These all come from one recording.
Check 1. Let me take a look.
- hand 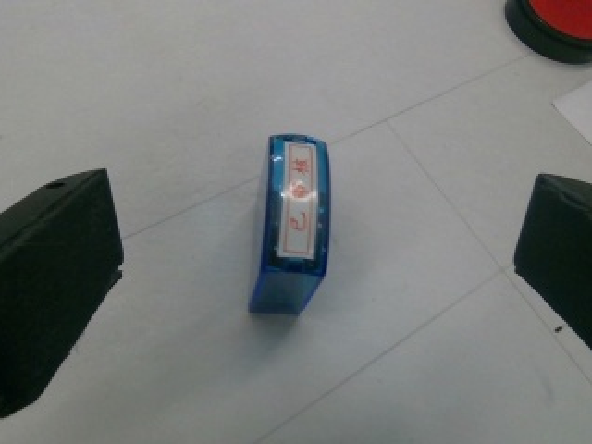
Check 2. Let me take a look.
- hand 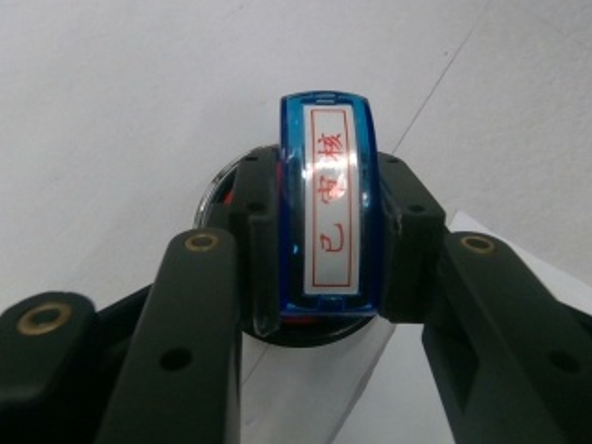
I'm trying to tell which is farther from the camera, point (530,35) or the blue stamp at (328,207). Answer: Point (530,35)
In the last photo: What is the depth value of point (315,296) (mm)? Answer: 94 mm
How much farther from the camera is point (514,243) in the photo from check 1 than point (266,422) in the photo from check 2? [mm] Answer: 62 mm
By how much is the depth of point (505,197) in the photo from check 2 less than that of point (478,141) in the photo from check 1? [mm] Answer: 52 mm
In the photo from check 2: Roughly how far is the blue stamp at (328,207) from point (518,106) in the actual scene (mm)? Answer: 125 mm
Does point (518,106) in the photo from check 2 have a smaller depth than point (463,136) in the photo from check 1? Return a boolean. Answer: True
